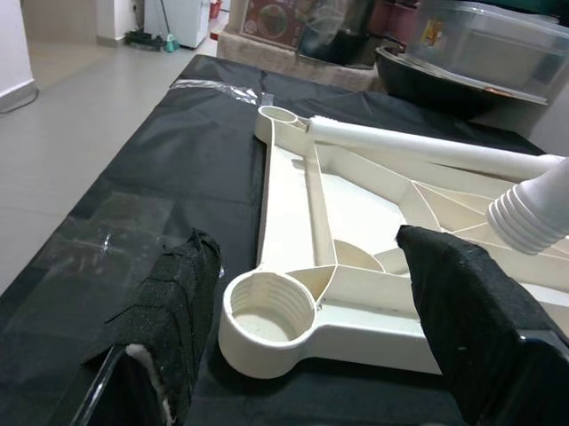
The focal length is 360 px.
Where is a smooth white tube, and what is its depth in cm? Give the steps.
Position in the image: (496, 157)
Endpoints: (432, 161), (435, 139)
Apparent span = sqrt((435 - 432)^2 + (161 - 139)^2) = 22 px
Real span: about 2.8 cm
Depth = focal length * real span / apparent span = 360 * 2.8 / 22 = 45.8 cm
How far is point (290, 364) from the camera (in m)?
0.195
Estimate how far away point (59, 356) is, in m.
0.183
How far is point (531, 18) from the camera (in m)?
0.753
